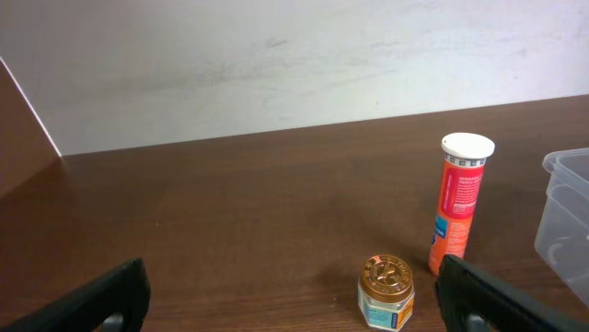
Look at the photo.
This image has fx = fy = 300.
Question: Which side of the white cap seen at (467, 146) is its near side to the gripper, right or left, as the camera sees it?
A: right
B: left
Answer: B

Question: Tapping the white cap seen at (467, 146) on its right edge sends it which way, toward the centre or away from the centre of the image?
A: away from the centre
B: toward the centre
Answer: B

